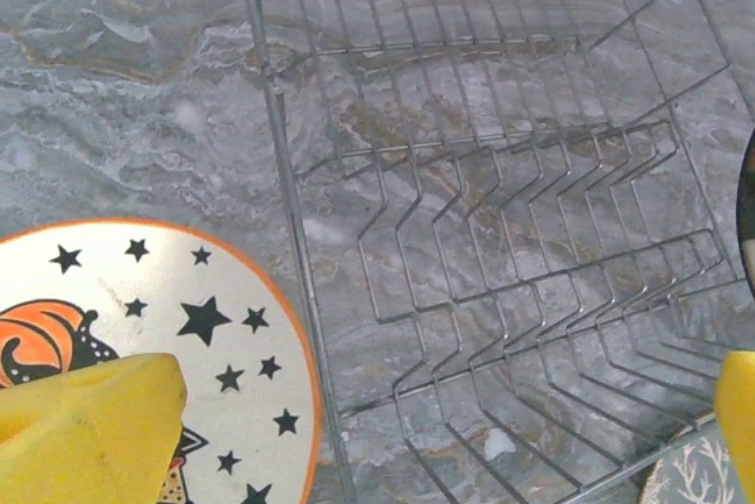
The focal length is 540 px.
- How far should I advance the hand so its fingertips are level with the dish rack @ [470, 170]?
- approximately 299 mm
- 100 mm forward along the gripper axis — would that still leave it short of the plate @ [98, 290]? (Y/N)
- Y
- Is the dish rack within 40 mm of the gripper's line of approach? (Y/N)
- N
- For the plate @ [98, 290], what's the left/right correction for the gripper?
- left 185 mm
